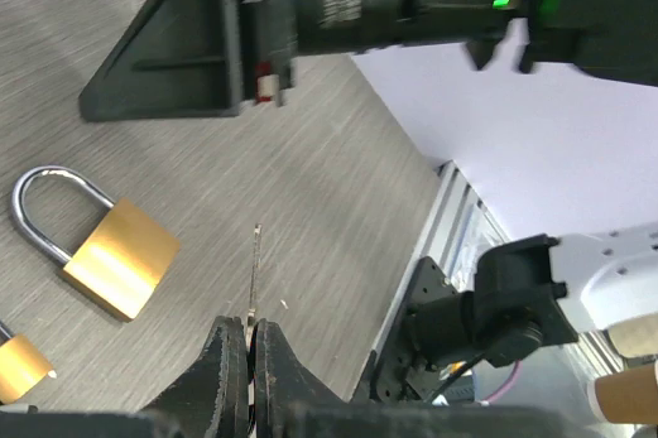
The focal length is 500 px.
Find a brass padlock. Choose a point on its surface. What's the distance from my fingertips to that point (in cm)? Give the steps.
Where the fingertips would meet: pixel (250, 331), depth ≈ 14.9 cm
Brass padlock: pixel (118, 266), depth ≈ 29.5 cm
Ahead = object depth - fingertip depth = 29.5 - 14.9 = 14.6 cm
Right of the fingertips ≈ -8.2 cm
Down from the fingertips ≈ -2.0 cm
Straight-line distance = √(ahead² + right² + down²) = √(14.6² + (-8.2)² + (-2.0)²) = 16.9 cm
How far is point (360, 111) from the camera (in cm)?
57.6
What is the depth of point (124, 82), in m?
0.225
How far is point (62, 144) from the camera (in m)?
0.318
